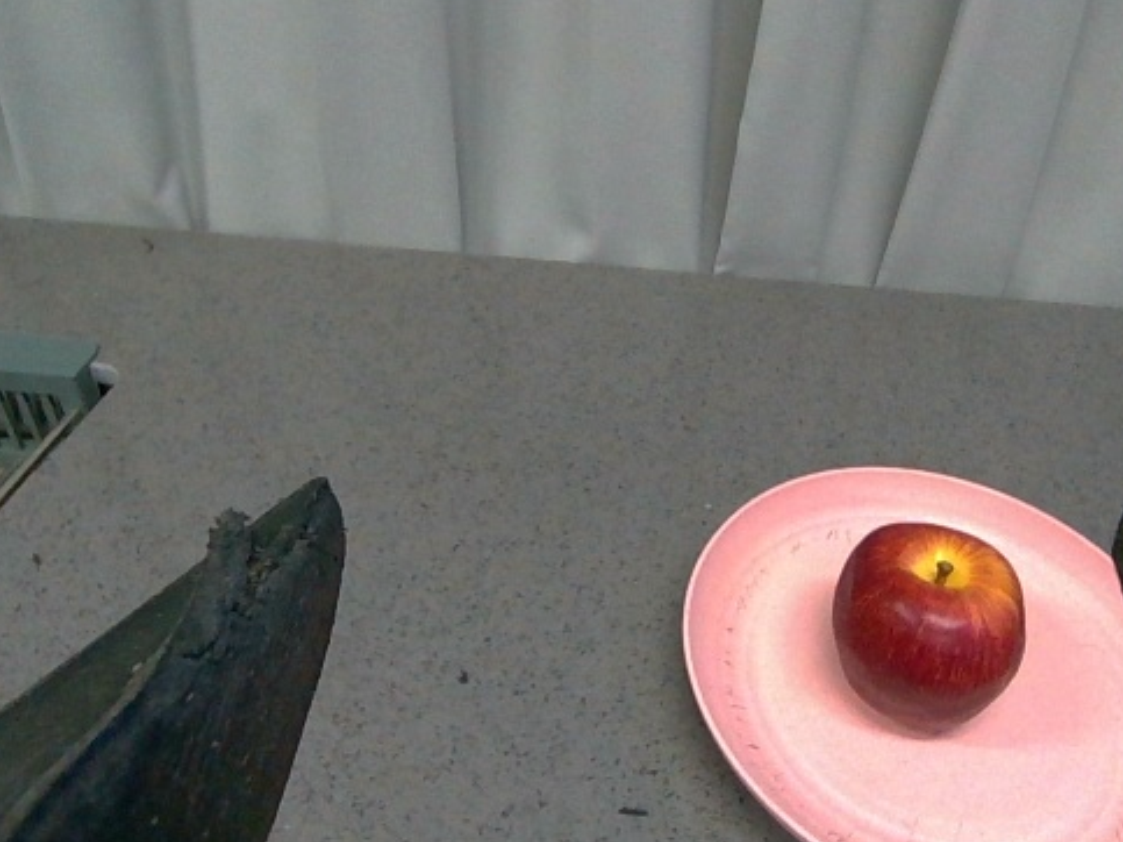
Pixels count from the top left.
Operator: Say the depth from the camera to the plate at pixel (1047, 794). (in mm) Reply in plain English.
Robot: Seen from the camera, the plate at pixel (1047, 794) lies at a depth of 371 millimeters.
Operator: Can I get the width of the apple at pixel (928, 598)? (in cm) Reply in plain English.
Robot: The apple at pixel (928, 598) has a width of 7.3 centimeters.
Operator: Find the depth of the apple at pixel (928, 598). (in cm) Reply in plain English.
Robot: The z-distance from the camera to the apple at pixel (928, 598) is 36.3 centimeters.
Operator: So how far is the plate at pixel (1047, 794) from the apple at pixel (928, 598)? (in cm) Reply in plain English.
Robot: distance from the plate at pixel (1047, 794) to the apple at pixel (928, 598) is roughly 9.7 centimeters
